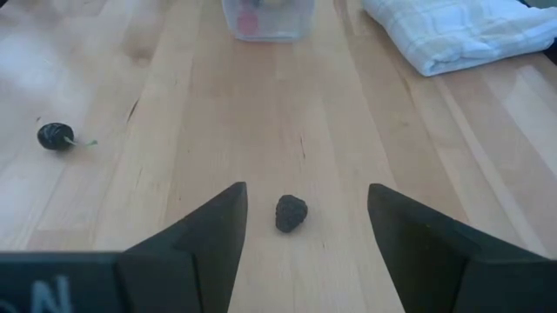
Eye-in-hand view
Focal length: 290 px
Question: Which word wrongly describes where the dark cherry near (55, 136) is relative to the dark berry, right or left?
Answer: right

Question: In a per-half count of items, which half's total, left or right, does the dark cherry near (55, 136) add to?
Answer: left

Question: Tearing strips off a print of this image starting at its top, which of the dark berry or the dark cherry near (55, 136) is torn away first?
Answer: the dark cherry

